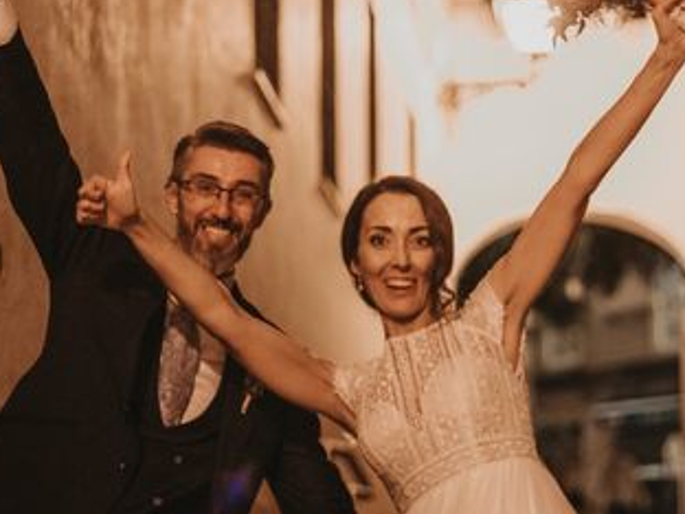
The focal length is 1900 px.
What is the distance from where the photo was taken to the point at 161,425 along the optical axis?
12.7 feet

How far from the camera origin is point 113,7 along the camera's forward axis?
284 inches

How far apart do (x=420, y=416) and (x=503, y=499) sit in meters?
0.26

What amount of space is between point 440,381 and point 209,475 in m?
0.52

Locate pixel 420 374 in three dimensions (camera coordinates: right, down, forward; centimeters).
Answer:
(17, 25, 404)

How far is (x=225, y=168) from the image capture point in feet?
13.0

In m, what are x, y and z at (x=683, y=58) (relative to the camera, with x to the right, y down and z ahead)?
(0.73, -0.43, 4.08)

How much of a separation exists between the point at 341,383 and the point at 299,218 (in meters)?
6.89

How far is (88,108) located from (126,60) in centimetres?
57

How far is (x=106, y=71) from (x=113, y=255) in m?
3.15

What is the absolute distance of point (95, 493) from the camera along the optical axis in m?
3.70

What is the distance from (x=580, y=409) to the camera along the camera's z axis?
44.9m

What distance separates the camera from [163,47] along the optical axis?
800 centimetres

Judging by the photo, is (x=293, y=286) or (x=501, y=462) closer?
(x=501, y=462)

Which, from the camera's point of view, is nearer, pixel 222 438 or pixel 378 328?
pixel 222 438

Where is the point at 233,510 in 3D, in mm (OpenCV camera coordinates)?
(-223, 520, 3898)

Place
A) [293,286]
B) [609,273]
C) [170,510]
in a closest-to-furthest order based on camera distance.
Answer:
[170,510]
[293,286]
[609,273]

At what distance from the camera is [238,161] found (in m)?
3.95

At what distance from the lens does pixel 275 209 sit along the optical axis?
1017cm

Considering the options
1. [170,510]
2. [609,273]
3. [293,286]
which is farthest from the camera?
[609,273]

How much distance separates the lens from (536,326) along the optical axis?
3929 centimetres

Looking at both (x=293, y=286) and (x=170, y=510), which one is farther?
(x=293, y=286)

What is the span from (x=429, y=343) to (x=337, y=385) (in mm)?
237
